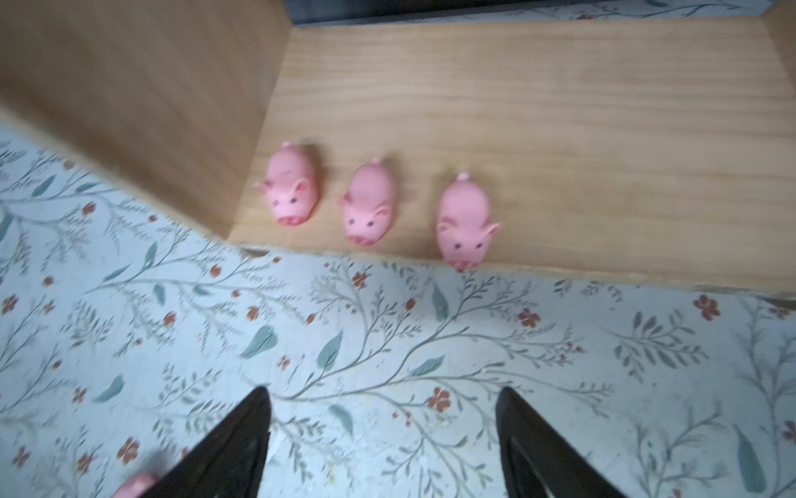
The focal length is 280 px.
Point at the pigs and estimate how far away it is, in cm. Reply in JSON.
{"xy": [370, 206], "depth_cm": 16.2}
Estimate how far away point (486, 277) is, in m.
0.23
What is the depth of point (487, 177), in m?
0.19
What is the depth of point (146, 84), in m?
0.13
